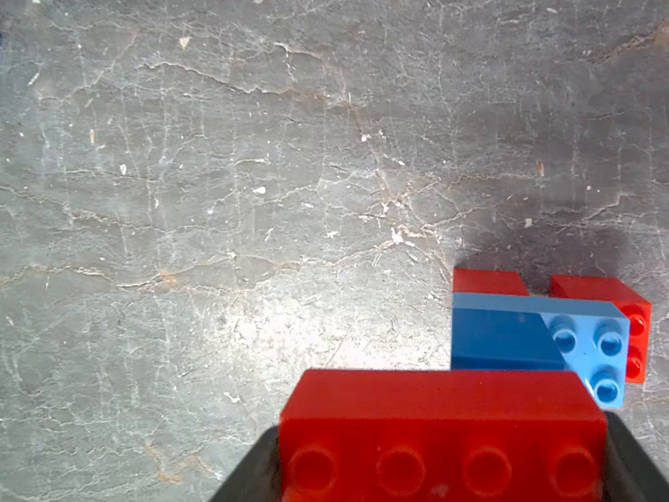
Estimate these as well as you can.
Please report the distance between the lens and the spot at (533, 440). approx. 3.3 inches
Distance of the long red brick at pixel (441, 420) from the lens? approx. 3.4 inches
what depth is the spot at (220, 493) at approx. 3.4 inches
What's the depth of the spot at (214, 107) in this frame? approx. 9.1 inches
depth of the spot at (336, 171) approx. 8.6 inches
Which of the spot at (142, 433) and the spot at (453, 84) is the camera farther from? the spot at (142, 433)
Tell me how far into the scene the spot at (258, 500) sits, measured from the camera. approx. 3.5 inches
